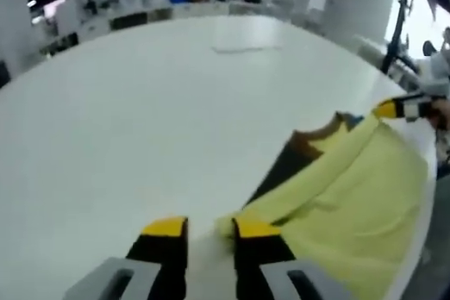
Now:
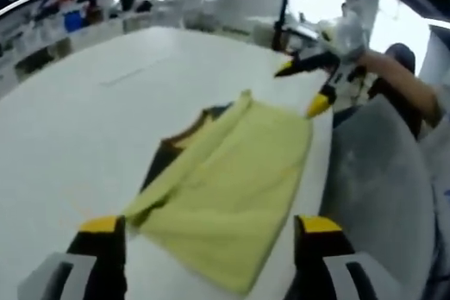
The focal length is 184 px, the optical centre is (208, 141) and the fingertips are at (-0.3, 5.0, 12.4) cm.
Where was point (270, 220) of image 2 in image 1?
[382, 274]
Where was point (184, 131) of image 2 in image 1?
[318, 130]
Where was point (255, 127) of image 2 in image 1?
[385, 153]
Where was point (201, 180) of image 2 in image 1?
[332, 202]
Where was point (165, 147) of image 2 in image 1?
[296, 143]
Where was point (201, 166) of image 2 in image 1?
[337, 184]
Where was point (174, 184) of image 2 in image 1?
[307, 199]
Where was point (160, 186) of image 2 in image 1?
[291, 196]
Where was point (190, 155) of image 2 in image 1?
[327, 164]
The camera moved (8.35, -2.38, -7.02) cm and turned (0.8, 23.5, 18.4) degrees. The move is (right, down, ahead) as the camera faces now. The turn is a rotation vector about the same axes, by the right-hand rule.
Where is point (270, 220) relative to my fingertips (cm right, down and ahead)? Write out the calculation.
In image 1: (382, 274)
Lens distortion: too large to triangulate
Depth by eye ≈ 21.4 cm
Right of the camera ≈ 8.1 cm
Down from the camera ≈ 10.2 cm
From the fingertips = (right, down, depth) - fingertips = (8.1, 10.2, 21.4) - (-0.3, 5.0, 12.4) = (8.4, 5.2, 9.0) cm
Between the fingers? no
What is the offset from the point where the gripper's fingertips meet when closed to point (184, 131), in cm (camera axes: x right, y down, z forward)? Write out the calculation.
In image 1: (318, 130)
Lens distortion: too large to triangulate
Depth by eye ≈ 33.2 cm
Right of the camera = (x - centre x) * depth / focal length = (184 - 208) * 33.2 / 184 = -4.3 cm
Down from the camera = (y - centre y) * depth / focal length = (131 - 141) * 33.2 / 184 = -1.8 cm
From the fingertips = (right, down, depth) - fingertips = (-4.3, -1.8, 33.2) - (-0.3, 5.0, 12.4) = (-4.0, -6.8, 20.8) cm
Between the fingers? no
